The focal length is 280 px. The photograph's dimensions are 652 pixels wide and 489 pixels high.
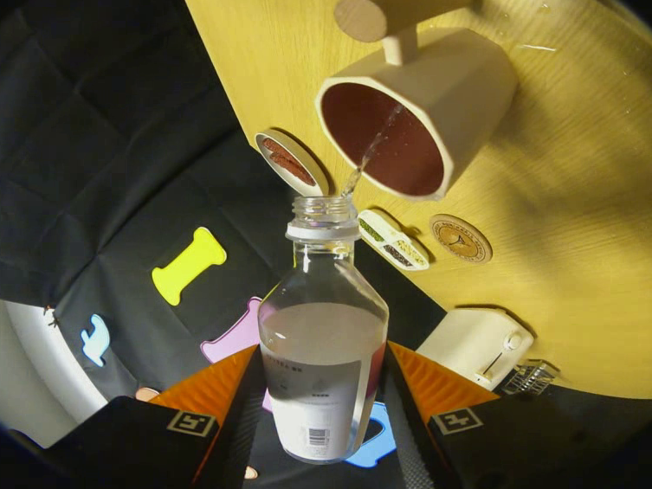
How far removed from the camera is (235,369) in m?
0.116

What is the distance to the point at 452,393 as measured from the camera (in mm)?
89

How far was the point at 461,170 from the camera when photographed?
0.380ft

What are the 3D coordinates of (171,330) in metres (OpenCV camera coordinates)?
(-0.514, 0.334, 0.810)

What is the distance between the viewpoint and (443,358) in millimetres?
391

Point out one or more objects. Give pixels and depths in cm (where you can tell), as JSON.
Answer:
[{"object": "cup", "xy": [416, 126], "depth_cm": 16.2}, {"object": "white boxy appliance", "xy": [477, 346], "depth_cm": 35.9}, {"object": "small round dish", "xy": [288, 162]}, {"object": "wood-grained table", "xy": [614, 196]}, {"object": "bottle", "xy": [324, 342], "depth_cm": 10.8}, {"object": "small oblong divided tray", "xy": [393, 239], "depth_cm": 46.9}]

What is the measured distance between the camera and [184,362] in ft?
2.545

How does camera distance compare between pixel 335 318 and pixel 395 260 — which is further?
pixel 395 260

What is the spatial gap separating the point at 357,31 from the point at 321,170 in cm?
44.9

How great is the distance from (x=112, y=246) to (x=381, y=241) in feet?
3.536

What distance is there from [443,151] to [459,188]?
19.1 centimetres

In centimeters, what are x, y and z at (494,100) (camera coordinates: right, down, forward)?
(8.7, -8.3, 10.8)

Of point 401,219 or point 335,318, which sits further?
point 401,219

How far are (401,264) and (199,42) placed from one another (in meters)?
0.975

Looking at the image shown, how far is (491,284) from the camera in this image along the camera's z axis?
0.360 metres

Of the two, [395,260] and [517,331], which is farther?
[395,260]

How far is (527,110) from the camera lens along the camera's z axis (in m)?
0.134

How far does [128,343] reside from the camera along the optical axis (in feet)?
2.694
